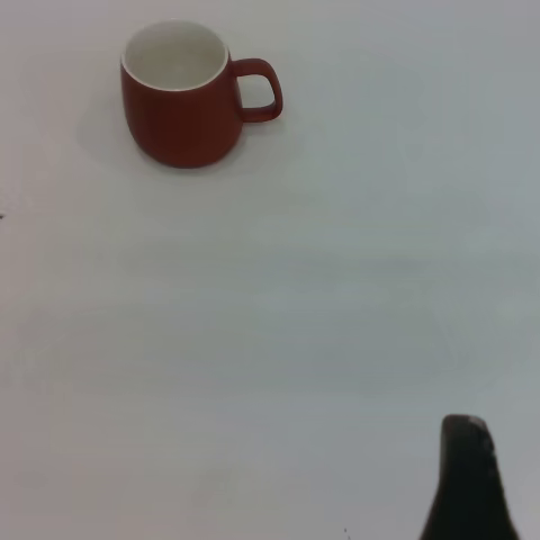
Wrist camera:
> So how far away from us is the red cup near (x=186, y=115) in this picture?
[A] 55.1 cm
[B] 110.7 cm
[A] 55.1 cm
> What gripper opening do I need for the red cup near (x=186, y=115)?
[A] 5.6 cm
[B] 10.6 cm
[B] 10.6 cm
